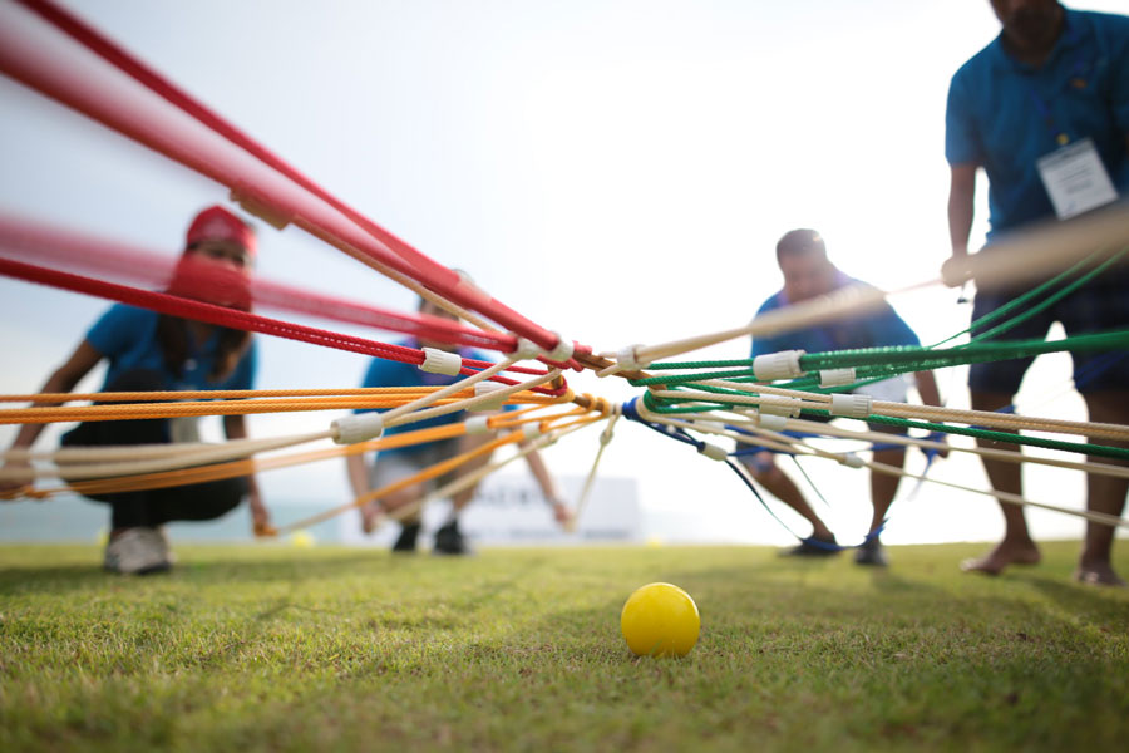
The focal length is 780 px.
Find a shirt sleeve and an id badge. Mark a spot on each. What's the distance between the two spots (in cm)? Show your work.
Shirt sleeve: pixel (961, 126), depth: about 184.4 cm
Id badge: pixel (1075, 178), depth: about 173.7 cm
Gap across the image: about 25.2 cm
Depth gap = 184.4 - 173.7 = 10.7 cm
Distance = sqrt(gap across the image^2 + depth gap^2) = sqrt(25.2^2 + 10.7^2) = 27.4 cm
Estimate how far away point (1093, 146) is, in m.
1.720
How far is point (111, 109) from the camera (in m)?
0.915
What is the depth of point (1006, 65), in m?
1.764
